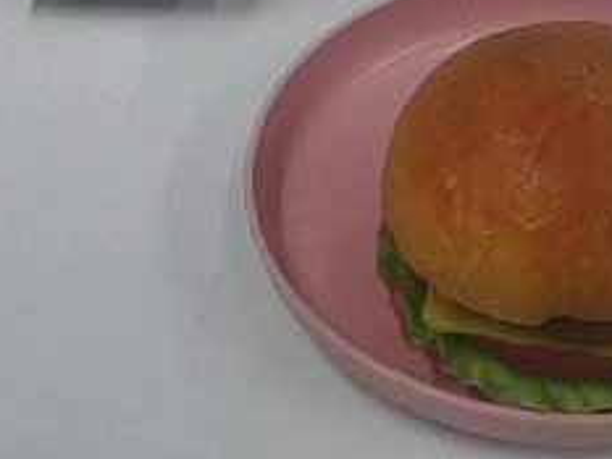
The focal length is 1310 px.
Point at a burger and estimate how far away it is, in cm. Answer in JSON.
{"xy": [566, 239], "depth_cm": 34.7}
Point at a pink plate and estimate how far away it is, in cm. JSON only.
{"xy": [327, 127], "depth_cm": 48.3}
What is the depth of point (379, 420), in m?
0.411
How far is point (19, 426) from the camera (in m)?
0.413
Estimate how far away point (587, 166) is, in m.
0.348
